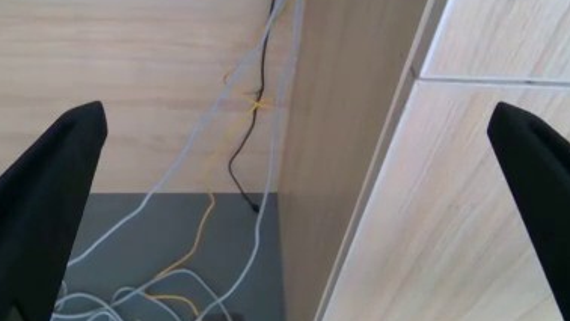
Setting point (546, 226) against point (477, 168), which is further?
point (477, 168)

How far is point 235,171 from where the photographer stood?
1208 millimetres

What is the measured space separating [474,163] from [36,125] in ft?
3.088

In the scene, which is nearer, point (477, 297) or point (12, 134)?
point (477, 297)

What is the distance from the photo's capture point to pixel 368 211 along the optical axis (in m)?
0.507

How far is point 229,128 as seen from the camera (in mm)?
1110

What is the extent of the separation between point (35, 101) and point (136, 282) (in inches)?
17.49

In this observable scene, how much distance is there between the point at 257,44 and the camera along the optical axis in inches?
37.23

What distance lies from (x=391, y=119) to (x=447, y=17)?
0.116 metres

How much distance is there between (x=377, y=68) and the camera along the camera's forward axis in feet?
1.534

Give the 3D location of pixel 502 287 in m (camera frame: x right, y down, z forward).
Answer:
(0.272, 0.158, 0.652)

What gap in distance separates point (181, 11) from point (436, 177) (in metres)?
0.597

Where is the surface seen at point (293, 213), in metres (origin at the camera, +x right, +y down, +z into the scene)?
(0.017, 0.104, 1.001)

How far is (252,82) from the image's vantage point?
101.4 cm

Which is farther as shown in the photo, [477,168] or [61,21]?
[61,21]

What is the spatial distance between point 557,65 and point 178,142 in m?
0.883

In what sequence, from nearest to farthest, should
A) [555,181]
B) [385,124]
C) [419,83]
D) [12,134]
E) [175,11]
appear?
[555,181], [419,83], [385,124], [175,11], [12,134]

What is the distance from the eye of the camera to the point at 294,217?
0.978 metres

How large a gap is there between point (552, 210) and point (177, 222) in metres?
1.162

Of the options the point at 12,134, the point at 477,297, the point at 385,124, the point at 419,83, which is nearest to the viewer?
the point at 419,83

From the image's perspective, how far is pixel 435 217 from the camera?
0.518 meters

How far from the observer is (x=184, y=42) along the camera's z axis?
0.935 metres

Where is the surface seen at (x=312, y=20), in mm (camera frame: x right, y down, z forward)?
(44, -218, 789)
